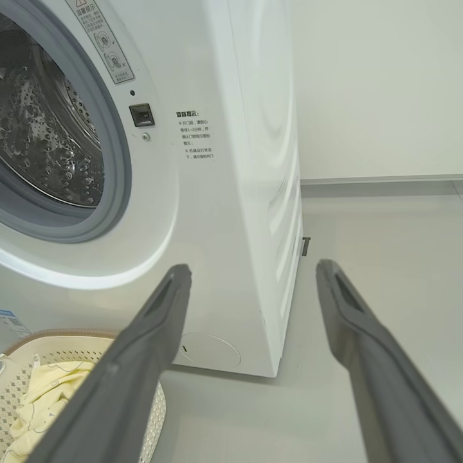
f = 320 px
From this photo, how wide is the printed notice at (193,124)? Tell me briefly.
About 3.1 cm across.
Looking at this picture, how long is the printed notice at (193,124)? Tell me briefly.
close to 4.5 cm
